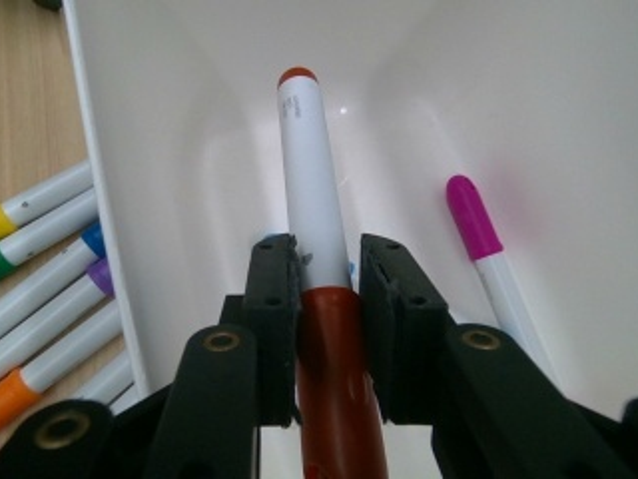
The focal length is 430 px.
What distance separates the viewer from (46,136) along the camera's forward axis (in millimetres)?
229

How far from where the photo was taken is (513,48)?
20.3cm

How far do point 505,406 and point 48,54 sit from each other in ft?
0.95

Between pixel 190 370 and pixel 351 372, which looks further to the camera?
pixel 351 372

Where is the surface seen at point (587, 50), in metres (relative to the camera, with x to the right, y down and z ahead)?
(0.104, -0.073, 0.175)

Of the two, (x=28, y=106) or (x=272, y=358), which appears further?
(x=28, y=106)

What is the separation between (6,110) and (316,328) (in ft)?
0.78

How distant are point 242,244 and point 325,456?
155mm

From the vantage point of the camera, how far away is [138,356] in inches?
2.35

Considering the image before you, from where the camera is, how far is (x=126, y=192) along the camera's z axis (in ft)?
0.32

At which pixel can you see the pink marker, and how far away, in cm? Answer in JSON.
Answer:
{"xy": [481, 234], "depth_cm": 23.3}

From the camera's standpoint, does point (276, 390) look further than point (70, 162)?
No

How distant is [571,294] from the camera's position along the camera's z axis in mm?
216

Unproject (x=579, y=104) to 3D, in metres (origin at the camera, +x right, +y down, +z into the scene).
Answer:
(0.107, -0.055, 0.185)

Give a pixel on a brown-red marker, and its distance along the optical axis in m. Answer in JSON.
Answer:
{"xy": [316, 214], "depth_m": 0.124}

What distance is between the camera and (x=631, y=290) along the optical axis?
7.35 inches

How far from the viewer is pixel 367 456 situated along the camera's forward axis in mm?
82

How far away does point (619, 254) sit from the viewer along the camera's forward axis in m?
0.19

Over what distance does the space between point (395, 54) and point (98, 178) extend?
0.19 m
